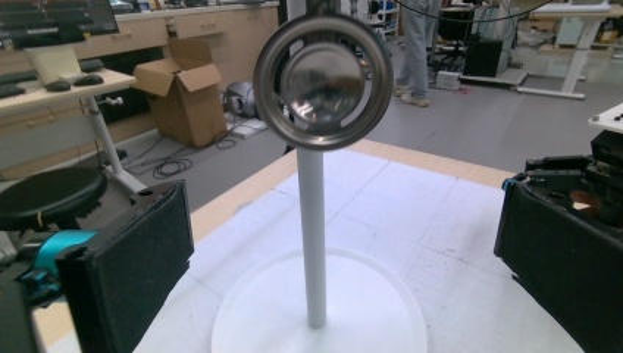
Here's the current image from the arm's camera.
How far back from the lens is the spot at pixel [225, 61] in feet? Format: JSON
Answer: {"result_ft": 9.6}
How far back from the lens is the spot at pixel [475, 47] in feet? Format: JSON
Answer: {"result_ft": 10.1}
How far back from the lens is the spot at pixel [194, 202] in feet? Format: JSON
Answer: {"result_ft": 5.5}
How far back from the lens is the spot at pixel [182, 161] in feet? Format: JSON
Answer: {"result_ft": 6.9}
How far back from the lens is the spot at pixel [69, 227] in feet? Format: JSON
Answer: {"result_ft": 3.4}
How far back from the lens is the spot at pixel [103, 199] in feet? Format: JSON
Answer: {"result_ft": 5.7}
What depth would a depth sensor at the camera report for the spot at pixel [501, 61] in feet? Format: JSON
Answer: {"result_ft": 10.2}
